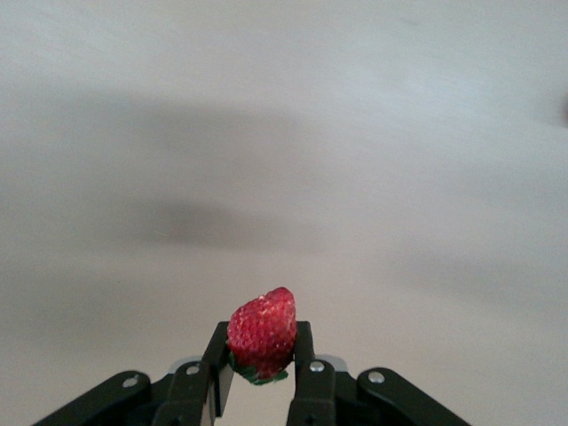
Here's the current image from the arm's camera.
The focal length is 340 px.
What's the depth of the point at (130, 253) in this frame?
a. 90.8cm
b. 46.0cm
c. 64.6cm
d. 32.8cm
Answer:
d. 32.8cm
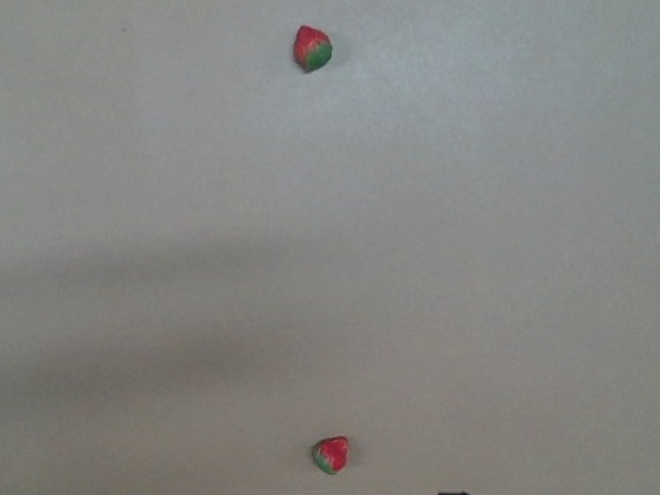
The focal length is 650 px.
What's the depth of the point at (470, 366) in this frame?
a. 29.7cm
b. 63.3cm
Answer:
b. 63.3cm
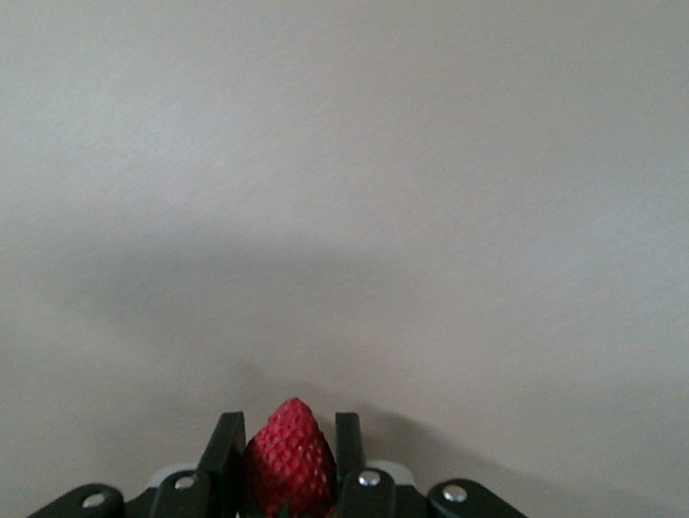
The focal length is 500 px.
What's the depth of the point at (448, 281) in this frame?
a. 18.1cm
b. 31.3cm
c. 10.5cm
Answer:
a. 18.1cm
